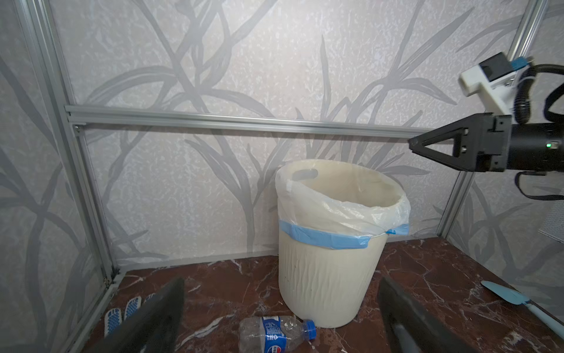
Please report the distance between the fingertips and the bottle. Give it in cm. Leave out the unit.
36.4
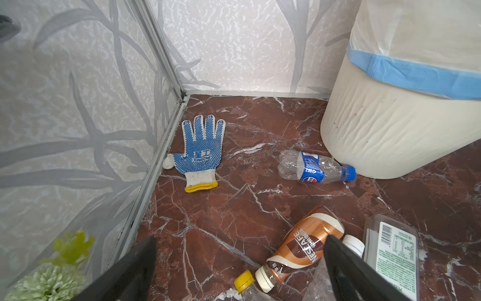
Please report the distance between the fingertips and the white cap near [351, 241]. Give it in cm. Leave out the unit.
27.9
